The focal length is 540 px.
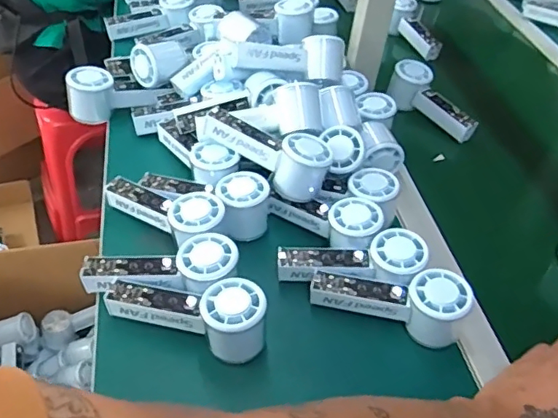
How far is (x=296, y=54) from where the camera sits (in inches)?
27.60

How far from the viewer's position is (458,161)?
31.23 inches

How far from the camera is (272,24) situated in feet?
2.614

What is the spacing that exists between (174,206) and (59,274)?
21.70 inches

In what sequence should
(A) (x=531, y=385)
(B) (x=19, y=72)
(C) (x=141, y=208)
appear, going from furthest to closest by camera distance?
1. (B) (x=19, y=72)
2. (C) (x=141, y=208)
3. (A) (x=531, y=385)

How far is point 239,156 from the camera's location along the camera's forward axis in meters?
0.621

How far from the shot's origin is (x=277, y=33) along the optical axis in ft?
2.639

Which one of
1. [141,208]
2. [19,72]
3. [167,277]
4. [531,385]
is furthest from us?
[19,72]

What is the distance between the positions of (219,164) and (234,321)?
0.691ft

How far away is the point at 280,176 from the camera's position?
0.604m

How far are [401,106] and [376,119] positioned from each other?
0.464 ft

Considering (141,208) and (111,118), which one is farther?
(111,118)

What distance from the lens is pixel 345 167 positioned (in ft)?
2.023

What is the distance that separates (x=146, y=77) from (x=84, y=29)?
1.601ft

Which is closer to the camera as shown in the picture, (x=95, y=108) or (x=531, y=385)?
(x=531, y=385)

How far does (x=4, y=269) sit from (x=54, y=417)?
2.815ft

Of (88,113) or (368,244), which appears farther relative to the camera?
(88,113)

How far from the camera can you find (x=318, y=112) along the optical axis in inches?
25.34

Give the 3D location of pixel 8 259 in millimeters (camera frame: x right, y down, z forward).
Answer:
(-489, 91, 971)

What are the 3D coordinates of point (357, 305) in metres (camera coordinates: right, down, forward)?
(0.078, 0.096, 0.532)

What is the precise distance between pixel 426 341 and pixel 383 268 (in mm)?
84

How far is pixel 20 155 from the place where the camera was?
153.7 centimetres

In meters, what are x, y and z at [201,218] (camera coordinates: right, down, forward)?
(-0.078, 0.010, 0.539)
